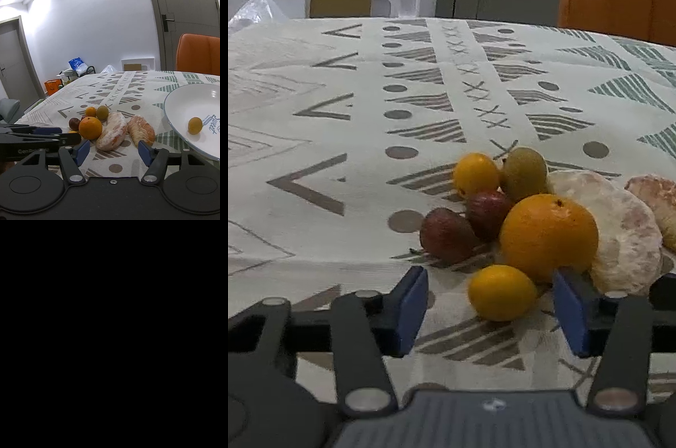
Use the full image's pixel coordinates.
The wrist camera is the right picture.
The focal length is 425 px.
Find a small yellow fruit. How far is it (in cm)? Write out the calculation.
Position in the image: (503, 292)
Edge pixels: (475, 311), (526, 276)
Apparent span = √((526 − 475)² + (311 − 276)²) = 62 px
Actual span ≈ 2.5 cm
Distance from the camera = focal length × actual span ÷ apparent span = 425 × 2.5 ÷ 62 = 17.1 cm
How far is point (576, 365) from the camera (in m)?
0.155
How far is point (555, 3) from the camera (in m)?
1.613
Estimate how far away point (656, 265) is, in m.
0.182
